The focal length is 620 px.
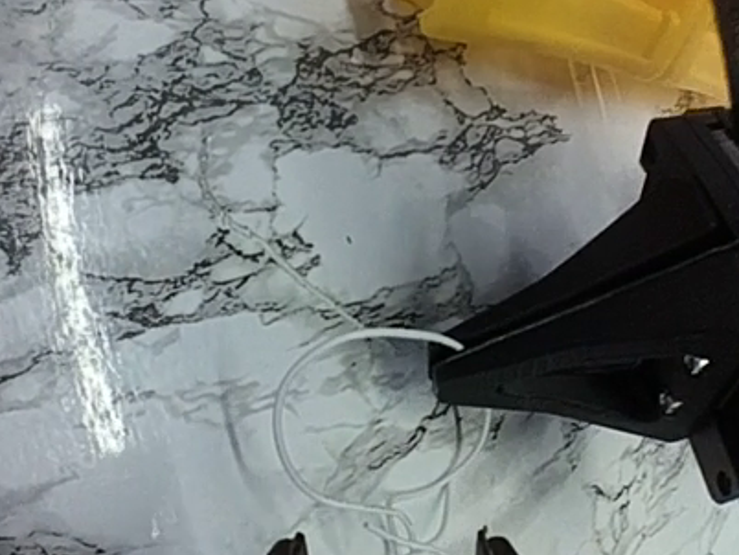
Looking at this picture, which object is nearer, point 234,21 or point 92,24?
point 92,24

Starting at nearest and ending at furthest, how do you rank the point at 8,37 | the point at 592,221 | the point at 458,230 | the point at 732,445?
the point at 8,37
the point at 732,445
the point at 458,230
the point at 592,221

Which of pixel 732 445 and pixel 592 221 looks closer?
pixel 732 445

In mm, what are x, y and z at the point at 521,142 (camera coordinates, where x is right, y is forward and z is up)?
(53, 210, 47)

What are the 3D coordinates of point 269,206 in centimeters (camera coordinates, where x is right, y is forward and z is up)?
(-2.5, 15.2, 1.7)

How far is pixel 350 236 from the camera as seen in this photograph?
0.165 m

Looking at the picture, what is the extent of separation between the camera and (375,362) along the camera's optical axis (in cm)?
16.5

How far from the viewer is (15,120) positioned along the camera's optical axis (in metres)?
0.118

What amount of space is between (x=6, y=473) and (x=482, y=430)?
5.21 inches

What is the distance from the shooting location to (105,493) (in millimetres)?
122

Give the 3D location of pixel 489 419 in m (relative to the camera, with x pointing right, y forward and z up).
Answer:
(0.037, 0.186, -0.044)

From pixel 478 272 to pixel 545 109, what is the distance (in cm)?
7.5

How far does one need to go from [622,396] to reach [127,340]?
0.128m

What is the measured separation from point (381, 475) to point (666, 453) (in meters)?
0.154

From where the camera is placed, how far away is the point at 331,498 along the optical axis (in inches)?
6.03

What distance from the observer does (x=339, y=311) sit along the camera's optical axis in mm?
161

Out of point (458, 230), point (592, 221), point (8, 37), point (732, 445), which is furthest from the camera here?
point (592, 221)

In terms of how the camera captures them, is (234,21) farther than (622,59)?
No

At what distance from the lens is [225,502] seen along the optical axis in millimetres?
137

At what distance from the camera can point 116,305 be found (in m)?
0.128

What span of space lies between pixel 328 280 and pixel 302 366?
0.023 metres

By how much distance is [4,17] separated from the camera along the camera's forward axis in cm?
11.7

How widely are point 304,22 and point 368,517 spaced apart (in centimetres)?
13.7
